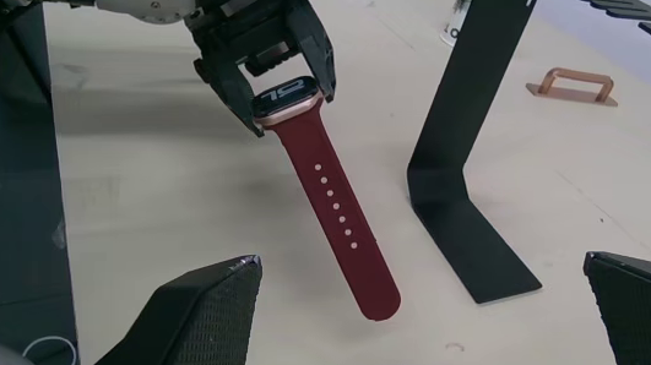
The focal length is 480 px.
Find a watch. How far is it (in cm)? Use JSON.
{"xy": [286, 110], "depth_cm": 22.3}
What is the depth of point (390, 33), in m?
0.64
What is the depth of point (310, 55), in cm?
25.4
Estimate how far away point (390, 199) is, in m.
0.36
